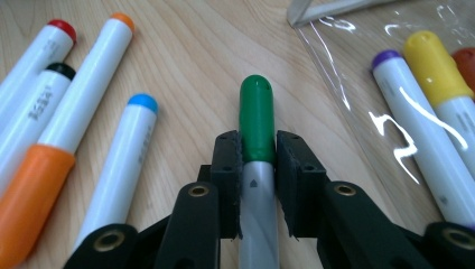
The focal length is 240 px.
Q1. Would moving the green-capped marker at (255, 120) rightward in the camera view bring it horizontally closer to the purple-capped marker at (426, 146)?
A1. yes

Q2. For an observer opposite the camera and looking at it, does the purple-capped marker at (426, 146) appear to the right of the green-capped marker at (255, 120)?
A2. no

